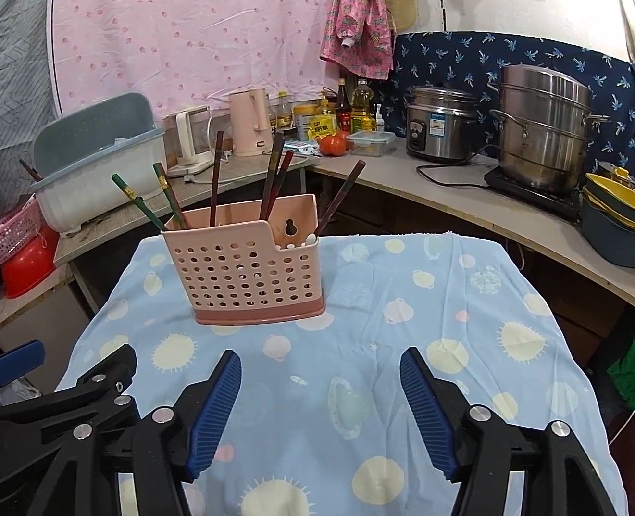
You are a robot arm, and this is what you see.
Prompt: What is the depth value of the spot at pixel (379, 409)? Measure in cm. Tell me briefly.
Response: About 26.3 centimeters from the camera.

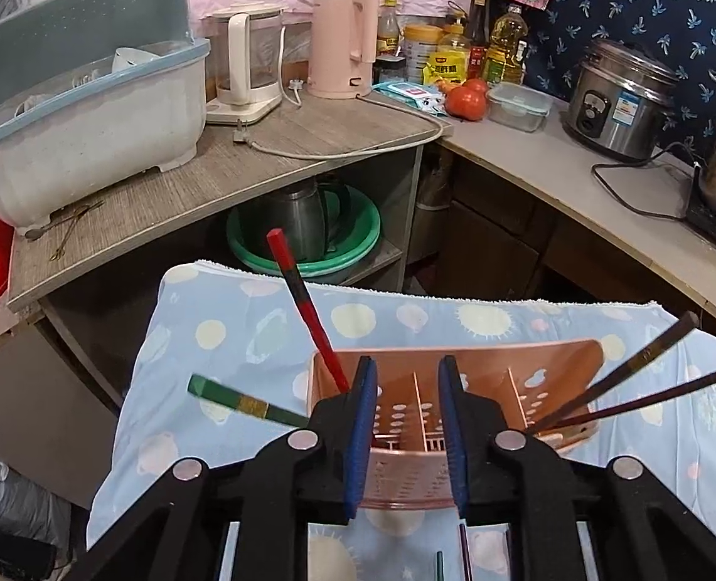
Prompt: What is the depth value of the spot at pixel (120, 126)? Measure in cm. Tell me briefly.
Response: About 41.6 centimeters from the camera.

